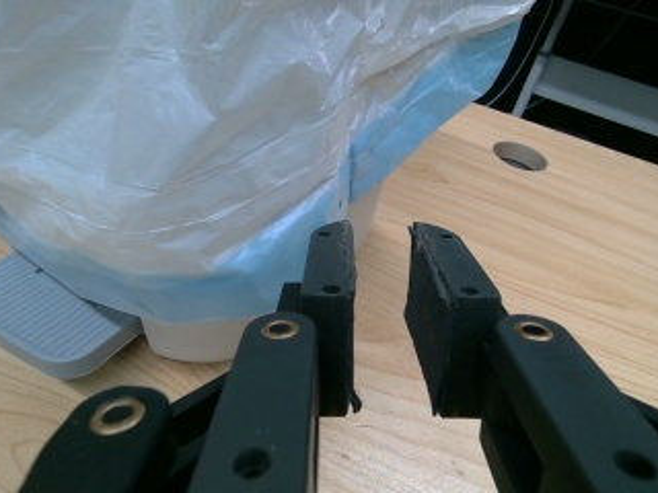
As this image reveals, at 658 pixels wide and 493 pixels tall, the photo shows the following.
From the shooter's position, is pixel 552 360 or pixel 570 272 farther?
pixel 570 272

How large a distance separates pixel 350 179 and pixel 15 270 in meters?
0.15

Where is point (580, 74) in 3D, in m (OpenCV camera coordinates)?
(0.901, -0.614, 1.554)

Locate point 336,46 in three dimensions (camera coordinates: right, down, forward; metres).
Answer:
(0.002, -0.044, 0.099)

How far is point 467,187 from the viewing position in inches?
13.45

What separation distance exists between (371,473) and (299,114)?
144mm

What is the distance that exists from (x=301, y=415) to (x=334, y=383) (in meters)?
0.03

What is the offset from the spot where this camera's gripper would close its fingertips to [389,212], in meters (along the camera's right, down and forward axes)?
(0.029, -0.030, 0.193)

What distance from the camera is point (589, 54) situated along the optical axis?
1.56 metres

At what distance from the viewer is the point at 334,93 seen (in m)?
0.10

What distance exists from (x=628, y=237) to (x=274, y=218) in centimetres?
31.5

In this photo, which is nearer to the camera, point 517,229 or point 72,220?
point 72,220

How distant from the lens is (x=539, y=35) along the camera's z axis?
64.58 inches

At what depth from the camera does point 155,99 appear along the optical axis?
3.38 inches

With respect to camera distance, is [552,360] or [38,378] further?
[38,378]

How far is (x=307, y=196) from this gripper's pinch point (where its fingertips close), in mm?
27

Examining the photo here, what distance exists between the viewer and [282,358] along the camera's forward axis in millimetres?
66

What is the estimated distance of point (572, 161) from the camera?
0.40 metres

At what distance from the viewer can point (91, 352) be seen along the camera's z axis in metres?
0.17

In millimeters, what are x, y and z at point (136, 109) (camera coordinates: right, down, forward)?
(-38, -27, 89)

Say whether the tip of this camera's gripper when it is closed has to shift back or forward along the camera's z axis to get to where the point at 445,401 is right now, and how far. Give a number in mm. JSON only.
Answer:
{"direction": "back", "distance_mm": 30}

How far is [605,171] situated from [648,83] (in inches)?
58.72

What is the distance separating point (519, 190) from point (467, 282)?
302mm

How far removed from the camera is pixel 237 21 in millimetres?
79

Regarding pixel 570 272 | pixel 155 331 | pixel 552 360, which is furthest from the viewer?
pixel 570 272

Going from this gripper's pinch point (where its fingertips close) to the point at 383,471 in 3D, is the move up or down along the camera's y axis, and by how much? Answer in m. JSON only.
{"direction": "down", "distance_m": 0.083}

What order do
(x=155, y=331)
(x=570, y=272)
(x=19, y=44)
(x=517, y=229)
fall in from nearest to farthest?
1. (x=19, y=44)
2. (x=155, y=331)
3. (x=570, y=272)
4. (x=517, y=229)
